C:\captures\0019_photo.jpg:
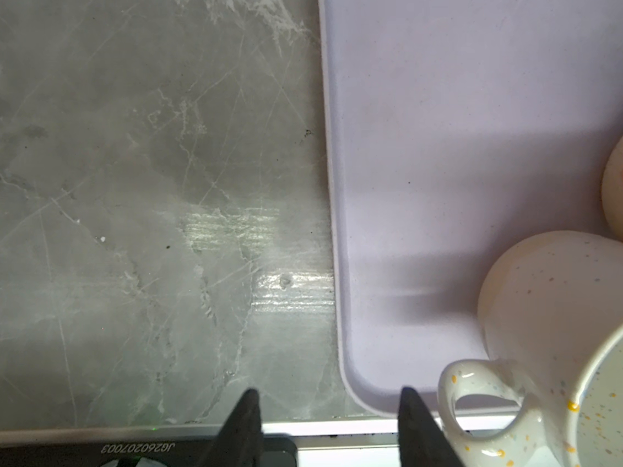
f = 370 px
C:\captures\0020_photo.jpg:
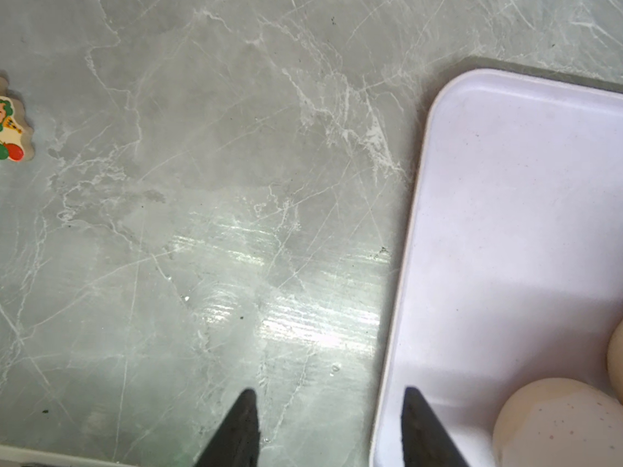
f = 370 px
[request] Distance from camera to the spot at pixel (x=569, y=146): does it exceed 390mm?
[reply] no
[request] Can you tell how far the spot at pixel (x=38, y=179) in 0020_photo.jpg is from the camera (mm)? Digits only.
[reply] 236
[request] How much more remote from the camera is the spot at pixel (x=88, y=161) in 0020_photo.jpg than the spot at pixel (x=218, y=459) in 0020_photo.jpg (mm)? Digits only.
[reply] 157
